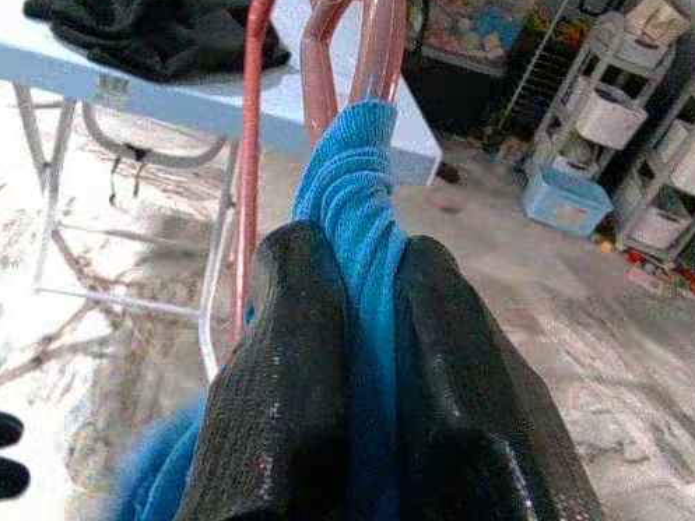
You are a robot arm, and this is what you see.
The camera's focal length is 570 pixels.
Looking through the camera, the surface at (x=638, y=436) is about 1.494 m away.
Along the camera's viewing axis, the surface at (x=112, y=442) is 1.001 m out.
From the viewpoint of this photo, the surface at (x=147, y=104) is 0.593 m away.
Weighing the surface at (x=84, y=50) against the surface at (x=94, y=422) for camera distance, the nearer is the surface at (x=84, y=50).
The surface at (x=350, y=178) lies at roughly 0.093 m from the camera.
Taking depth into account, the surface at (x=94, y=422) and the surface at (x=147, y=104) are 0.676 m apart.
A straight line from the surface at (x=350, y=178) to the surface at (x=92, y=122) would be 1.046 m long.
